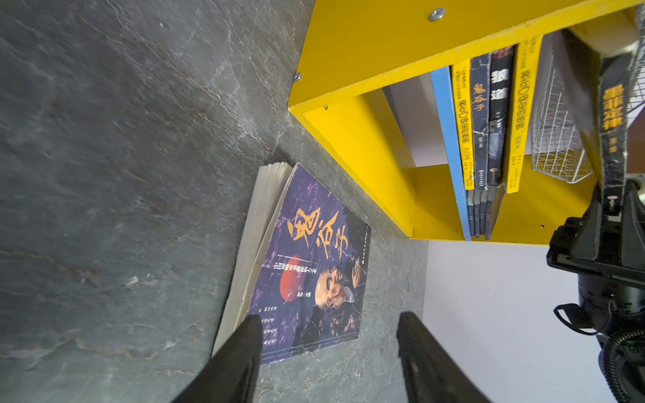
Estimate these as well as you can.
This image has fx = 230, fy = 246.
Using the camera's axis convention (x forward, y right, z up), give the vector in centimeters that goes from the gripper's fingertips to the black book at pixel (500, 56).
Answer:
(7.2, 12.8, 14.8)
